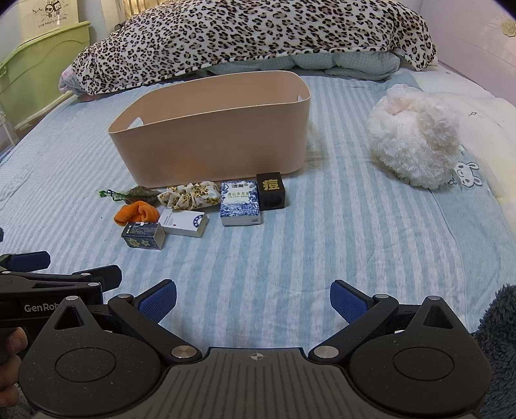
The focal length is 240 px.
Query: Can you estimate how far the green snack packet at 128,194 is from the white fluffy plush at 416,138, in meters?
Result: 0.413 meters
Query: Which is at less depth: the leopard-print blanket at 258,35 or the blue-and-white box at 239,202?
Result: The blue-and-white box
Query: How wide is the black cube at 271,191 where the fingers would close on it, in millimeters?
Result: 33 millimeters
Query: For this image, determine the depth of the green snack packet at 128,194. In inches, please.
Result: 11.2 inches
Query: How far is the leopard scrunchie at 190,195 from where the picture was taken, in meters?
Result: 0.296 meters
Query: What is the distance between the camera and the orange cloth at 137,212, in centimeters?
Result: 28.7 centimeters
